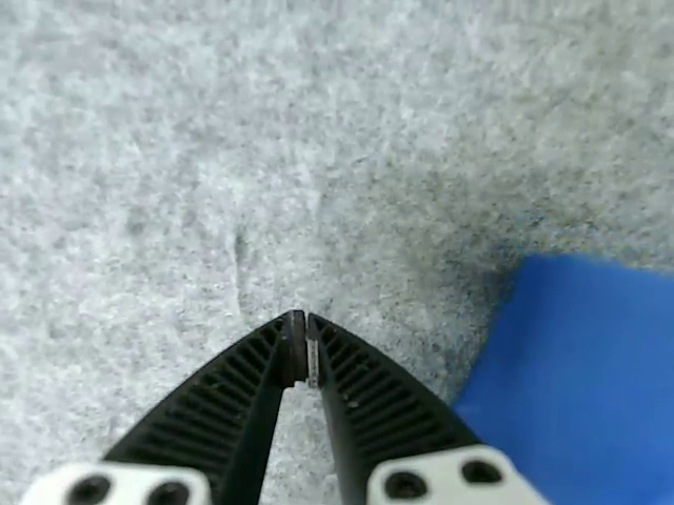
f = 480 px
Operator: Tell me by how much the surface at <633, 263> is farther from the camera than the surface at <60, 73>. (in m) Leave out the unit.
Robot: 0.02
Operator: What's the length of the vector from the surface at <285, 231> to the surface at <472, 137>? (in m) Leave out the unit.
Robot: 0.05
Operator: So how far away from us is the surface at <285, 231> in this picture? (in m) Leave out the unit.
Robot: 0.13
